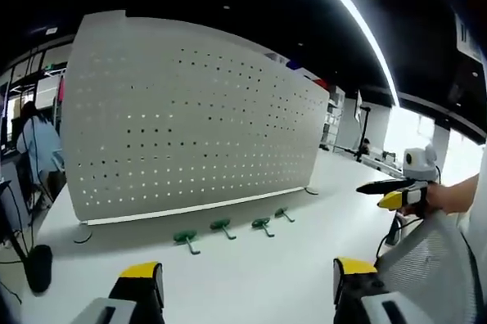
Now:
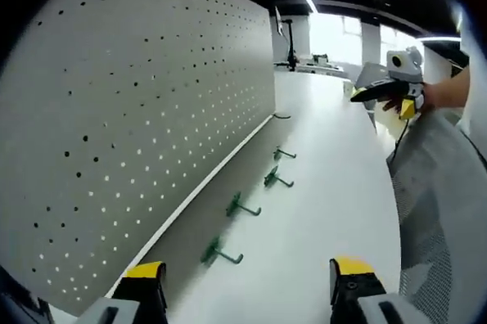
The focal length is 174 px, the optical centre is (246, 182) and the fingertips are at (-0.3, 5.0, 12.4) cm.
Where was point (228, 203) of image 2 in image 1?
[217, 220]
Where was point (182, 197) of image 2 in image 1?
[192, 203]
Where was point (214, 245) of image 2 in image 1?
[189, 236]
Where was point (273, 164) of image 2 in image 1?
[269, 217]
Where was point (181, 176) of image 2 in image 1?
[199, 189]
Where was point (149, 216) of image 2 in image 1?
[165, 197]
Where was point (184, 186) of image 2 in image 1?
[198, 197]
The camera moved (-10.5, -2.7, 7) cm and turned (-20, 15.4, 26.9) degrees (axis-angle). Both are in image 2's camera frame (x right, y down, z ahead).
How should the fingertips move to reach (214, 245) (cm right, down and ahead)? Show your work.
Match in image 1: (189, 236)
Lens distortion: small
Corrected for the turn = (189, 236) rotated by (20, -15.4, -26.9) degrees = (158, 209)
Shift in x = 158 − 214 = -56 px
Pixels from centre = 158 − 246 = -88 px
Depth = (focal length × move right − pixels from centre × move ahead) / shift = (174 × (-10.5) − (-88) × 7) / (-56) = (-1827 − (-616)) / (-56) = -1211 / (-56) = 21.6 cm
Right of the camera ≈ -4.2 cm
Down from the camera ≈ 8.2 cm
Offset = (right, down, depth) − fingertips = (-4.2, 8.2, 21.6) − (-0.3, 5.0, 12.4) = (-3.9, 3.2, 9.2) cm
Between the fingers? no
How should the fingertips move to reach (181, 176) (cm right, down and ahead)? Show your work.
Match in image 1: (199, 189)
Lens distortion: small
Corrected for the turn = (199, 189) rotated by (20, -15.4, -26.9) degrees = (138, 162)
Shift in x = 138 − 181 = -43 px
Pixels from centre = 138 − 246 = -108 px
Depth = (focal length × move right − pixels from centre × move ahead) / shift = (174 × (-10.5) − (-108) × 7) / (-43) = (-1827 − (-756)) / (-43) = -1071 / (-43) = 24.9 cm
Right of the camera ≈ -9.9 cm
Down from the camera ≈ -1.0 cm
Offset = (right, down, depth) − fingertips = (-9.9, -1.0, 24.9) − (-0.3, 5.0, 12.4) = (-9.6, -6.0, 12.5) cm
Between the fingers? no
